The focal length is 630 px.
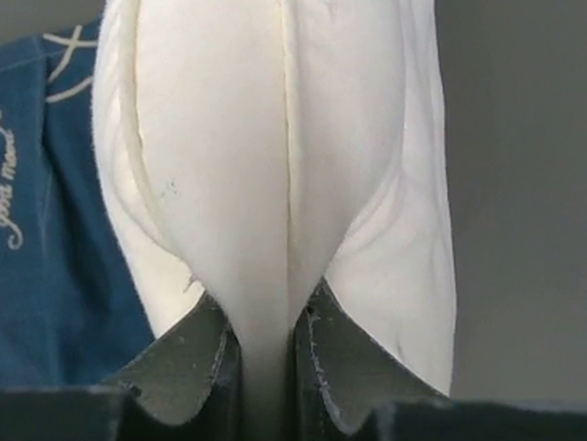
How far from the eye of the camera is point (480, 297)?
1.461ft

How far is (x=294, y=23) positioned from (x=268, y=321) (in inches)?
2.49

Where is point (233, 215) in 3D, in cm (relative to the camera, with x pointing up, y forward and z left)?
(0.1, 12.1, 1.2)

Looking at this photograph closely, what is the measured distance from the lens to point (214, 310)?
10.7 cm

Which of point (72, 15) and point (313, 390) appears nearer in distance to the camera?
point (313, 390)

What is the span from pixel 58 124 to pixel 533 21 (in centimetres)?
37.9

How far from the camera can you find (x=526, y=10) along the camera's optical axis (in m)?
0.46

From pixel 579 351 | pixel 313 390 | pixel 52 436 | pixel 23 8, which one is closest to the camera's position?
pixel 52 436

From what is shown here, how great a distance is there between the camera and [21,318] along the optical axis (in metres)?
0.50

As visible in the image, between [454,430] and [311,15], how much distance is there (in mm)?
113

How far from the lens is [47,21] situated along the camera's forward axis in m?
0.53

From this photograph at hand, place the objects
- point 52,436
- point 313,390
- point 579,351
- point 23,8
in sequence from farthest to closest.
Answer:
point 23,8
point 579,351
point 313,390
point 52,436

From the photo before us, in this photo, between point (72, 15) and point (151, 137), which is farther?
point (72, 15)

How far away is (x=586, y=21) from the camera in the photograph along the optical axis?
45.5cm

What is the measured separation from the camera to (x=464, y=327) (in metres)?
0.45

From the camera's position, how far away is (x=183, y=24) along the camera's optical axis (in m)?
0.13

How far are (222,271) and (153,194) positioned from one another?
2.0cm

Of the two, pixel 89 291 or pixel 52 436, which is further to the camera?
pixel 89 291

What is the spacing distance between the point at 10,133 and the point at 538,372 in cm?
44.3

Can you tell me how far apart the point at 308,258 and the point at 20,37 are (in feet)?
1.63

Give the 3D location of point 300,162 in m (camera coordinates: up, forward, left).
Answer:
(0.012, 0.124, -0.001)

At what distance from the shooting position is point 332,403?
0.07m

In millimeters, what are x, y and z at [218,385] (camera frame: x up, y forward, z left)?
(-20, 78, 9)
